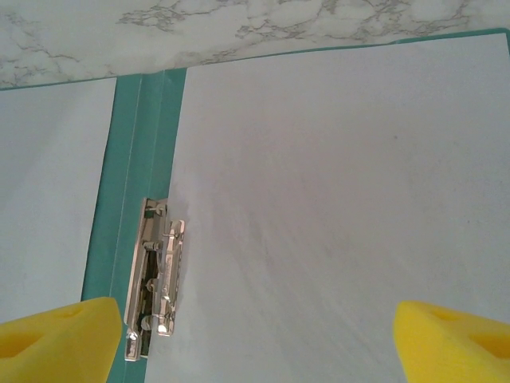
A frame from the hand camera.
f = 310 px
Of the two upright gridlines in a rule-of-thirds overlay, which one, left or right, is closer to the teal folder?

Left

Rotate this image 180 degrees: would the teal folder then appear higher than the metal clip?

No

